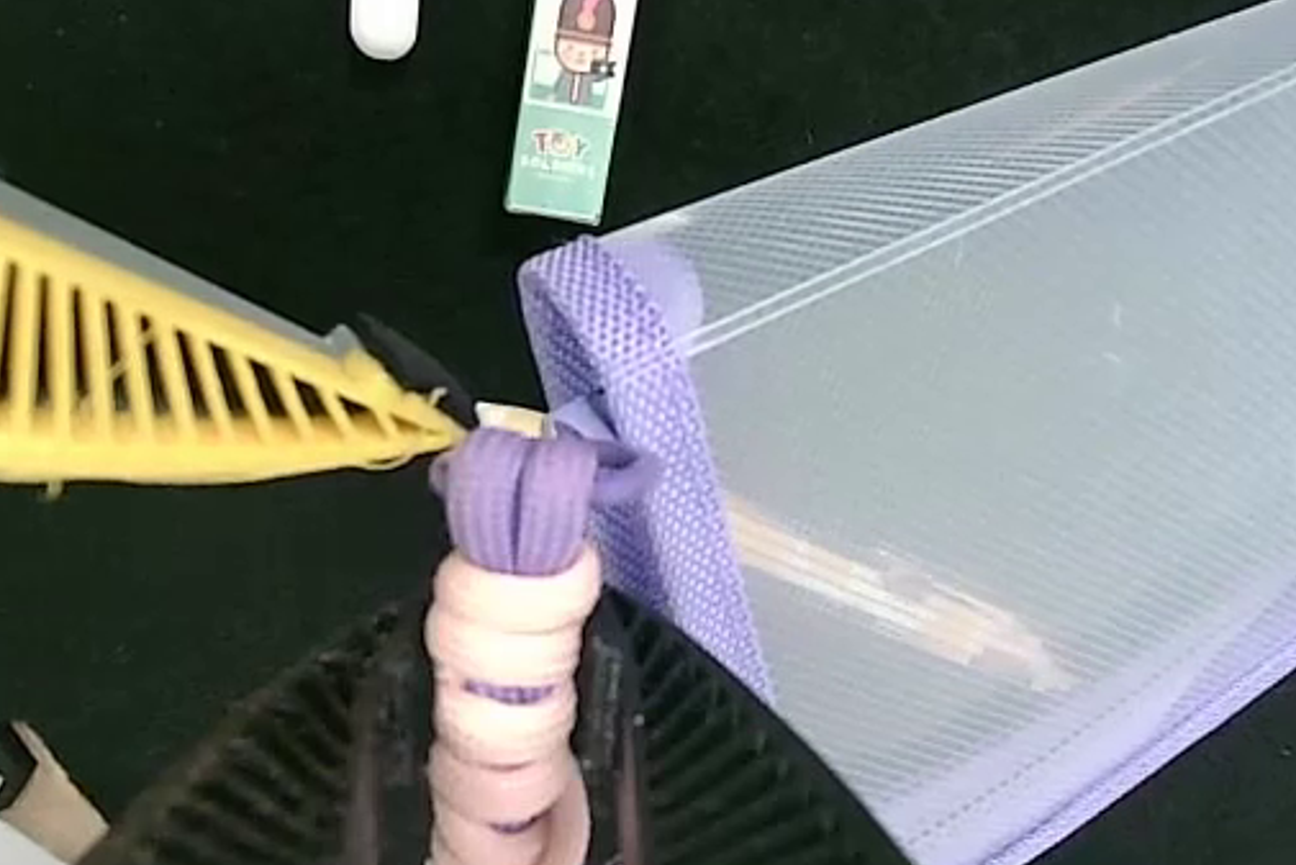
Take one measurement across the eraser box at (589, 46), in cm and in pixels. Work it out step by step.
Real span ~ 1.6 cm
Edges: (530, 37), (626, 52)
Span in pixels = sqrt((626 - 530)**2 + (52 - 37)**2) = 97 px
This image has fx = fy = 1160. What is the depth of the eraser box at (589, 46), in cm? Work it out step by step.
Depth = focal length * real span / span in pixels = 1160 * 1.6 / 97 = 19.1 cm
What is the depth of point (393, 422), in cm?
12.4
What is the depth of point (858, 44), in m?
0.216
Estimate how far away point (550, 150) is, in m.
0.201
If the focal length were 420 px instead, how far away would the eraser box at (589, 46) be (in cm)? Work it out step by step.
Depth = focal length * real span / span in pixels = 420 * 1.6 / 97 = 6.9 cm
